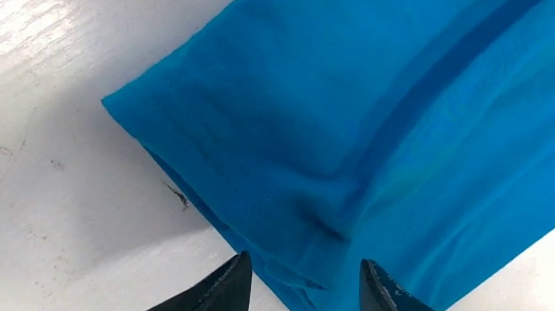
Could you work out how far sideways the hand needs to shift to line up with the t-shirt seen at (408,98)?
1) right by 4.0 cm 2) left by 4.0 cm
1
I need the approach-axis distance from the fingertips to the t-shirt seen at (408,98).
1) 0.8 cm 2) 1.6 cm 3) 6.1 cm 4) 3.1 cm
3
